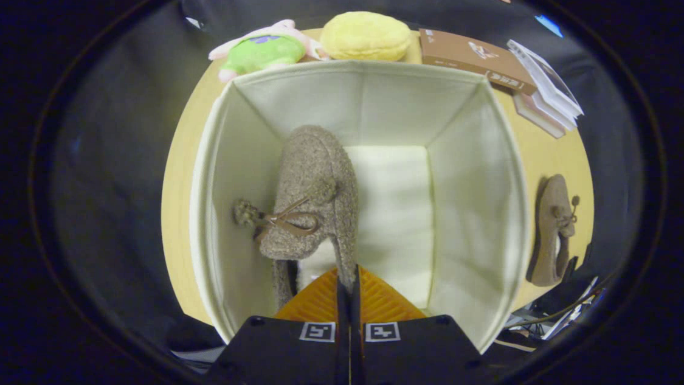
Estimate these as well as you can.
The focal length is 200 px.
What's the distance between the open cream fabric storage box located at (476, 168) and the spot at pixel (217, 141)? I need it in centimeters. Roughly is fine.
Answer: 19
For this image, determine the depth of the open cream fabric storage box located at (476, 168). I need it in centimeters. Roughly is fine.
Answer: 14
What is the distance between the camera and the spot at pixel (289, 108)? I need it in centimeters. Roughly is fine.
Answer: 16
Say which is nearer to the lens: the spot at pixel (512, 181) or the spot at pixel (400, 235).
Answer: spot at pixel (512, 181)
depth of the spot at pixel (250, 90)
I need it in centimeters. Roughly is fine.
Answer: 12
